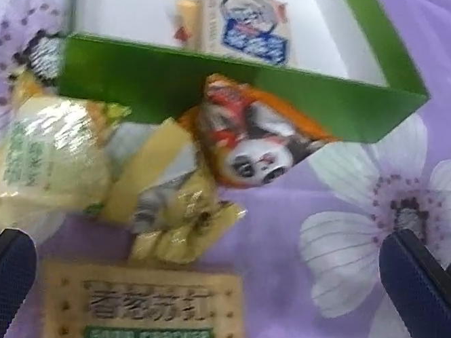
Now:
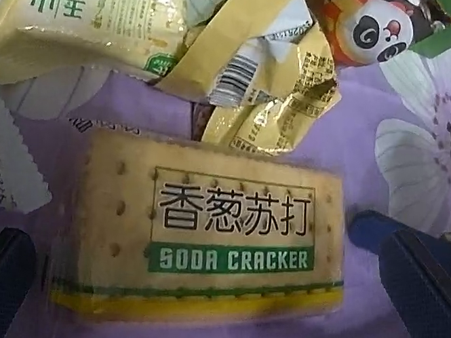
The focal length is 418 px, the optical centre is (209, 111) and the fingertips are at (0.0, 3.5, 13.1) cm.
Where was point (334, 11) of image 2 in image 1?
[213, 156]
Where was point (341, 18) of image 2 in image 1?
[219, 161]
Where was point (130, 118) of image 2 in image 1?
[82, 244]
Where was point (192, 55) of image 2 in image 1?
[110, 204]
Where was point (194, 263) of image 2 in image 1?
out of view
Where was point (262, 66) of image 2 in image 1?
[162, 205]
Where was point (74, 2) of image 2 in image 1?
[31, 174]
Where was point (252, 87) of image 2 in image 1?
[158, 219]
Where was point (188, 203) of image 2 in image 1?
[110, 302]
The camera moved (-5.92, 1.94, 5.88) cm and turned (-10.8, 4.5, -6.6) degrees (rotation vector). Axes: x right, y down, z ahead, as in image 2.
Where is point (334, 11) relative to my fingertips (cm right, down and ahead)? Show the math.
Match in image 1: (213, 156)
Lens distortion: small
Without the rotation = (213, 156) rotated by (10.8, -4.5, 6.6) degrees = (179, 75)
Disparity in x = 179 - 334 = -155 px
Pixels from centre = 179 - 209 = -30 px
Depth = (focal length * move right - pixels from centre * move ahead) / disparity = (418 * (-5.92) - (-30) * 5.88) / (-155) = (-2474.56 - (-176.4)) / (-155) = -2298.16 / (-155) = 14.8 cm
Right of the camera ~ 4.7 cm
Down from the camera ~ -3.7 cm
Offset = (right, down, depth) - fingertips = (4.7, -3.7, 14.8) - (0.0, 3.5, 13.1) = (4.7, -7.2, 1.7) cm
Between the fingers? no
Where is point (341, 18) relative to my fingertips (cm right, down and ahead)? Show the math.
Match in image 1: (219, 161)
Lens distortion: small
Without the rotation = (219, 161) rotated by (10.8, -4.5, 6.6) degrees = (185, 81)
Disparity in x = 185 - 341 = -156 px
Pixels from centre = 185 - 209 = -24 px
Depth = (focal length * move right - pixels from centre * move ahead) / disparity = (418 * (-5.92) - (-24) * 5.88) / (-156) = (-2474.56 - (-141.12)) / (-156) = -2333.44 / (-156) = 15.0 cm
Right of the camera ~ 5.0 cm
Down from the camera ~ -3.5 cm
Offset = (right, down, depth) - fingertips = (5.0, -3.5, 15.0) - (0.0, 3.5, 13.1) = (5.0, -7.0, 1.9) cm
Between the fingers? no
